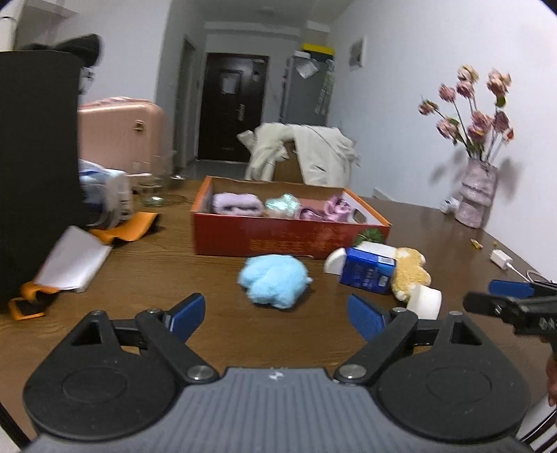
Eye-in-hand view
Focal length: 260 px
Query: Judging from the image, how far is the orange box @ (289, 239) from the spot at (274, 78)? [centimetres] Round it. Use a full sentence.
Result: The spot at (274, 78) lies at a distance from the orange box @ (289, 239) of about 476cm.
Query: Of the orange box @ (289, 239) and the light blue plush @ (273, 281), which is a longer way from the camera? Use a full sentence.
Result: Checking the orange box @ (289, 239) against the light blue plush @ (273, 281), the farther from the camera turns out to be the orange box.
Query: Which of the spot at (313, 179) and the spot at (195, 236) is at the greater distance from the camera? Use a full sentence.
Result: Between the spot at (313, 179) and the spot at (195, 236), the more distant from the lens is the spot at (313, 179).
